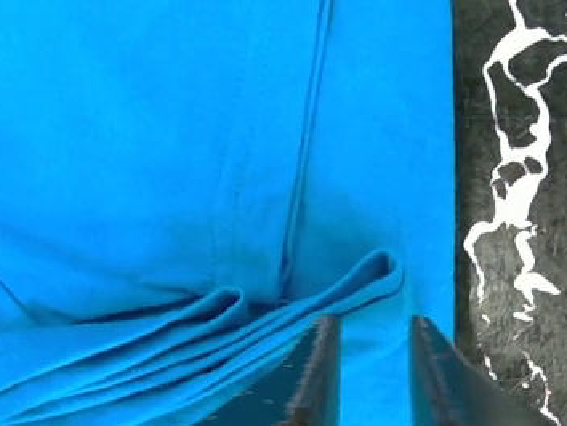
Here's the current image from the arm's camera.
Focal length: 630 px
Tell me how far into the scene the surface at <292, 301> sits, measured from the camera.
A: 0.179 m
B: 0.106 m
A: 0.179 m
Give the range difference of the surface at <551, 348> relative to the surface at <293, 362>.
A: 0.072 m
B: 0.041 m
A: 0.072 m
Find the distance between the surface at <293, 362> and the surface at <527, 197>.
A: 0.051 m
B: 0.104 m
B: 0.104 m
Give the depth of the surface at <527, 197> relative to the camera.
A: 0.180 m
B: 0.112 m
A: 0.180 m
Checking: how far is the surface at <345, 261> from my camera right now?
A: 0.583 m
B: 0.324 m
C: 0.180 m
C: 0.180 m
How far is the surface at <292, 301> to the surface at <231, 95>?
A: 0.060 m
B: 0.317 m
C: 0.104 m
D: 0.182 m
A: 0.060 m
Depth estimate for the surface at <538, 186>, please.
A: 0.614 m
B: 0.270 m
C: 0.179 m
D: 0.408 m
C: 0.179 m
